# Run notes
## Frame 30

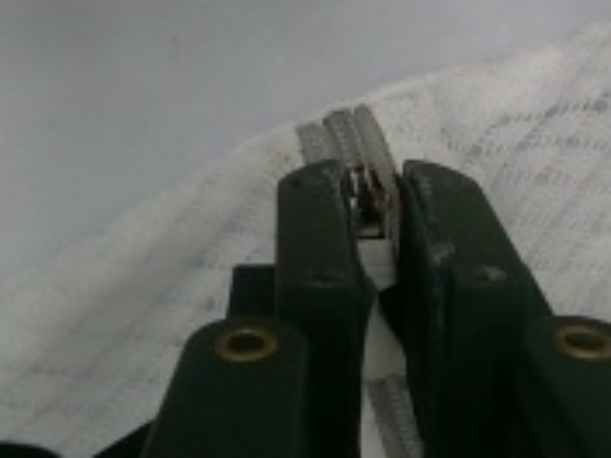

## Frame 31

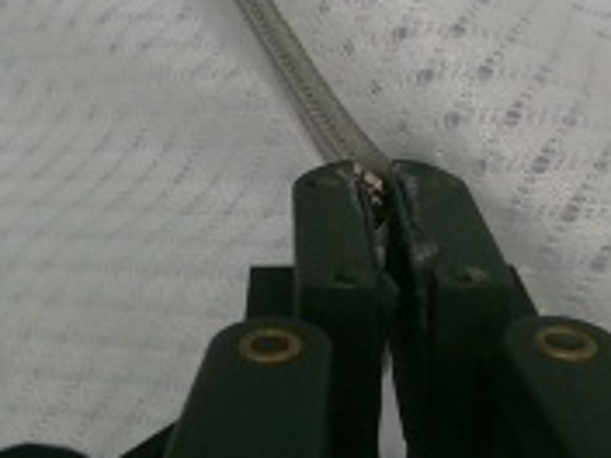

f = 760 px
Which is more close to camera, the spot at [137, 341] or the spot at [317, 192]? The spot at [317, 192] is nearer the lens.
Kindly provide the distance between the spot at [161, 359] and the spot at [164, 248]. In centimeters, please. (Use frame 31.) roughly 1.9 centimetres
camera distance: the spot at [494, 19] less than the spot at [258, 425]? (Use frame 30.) No
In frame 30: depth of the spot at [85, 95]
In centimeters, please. Depth: 15.0 centimetres.
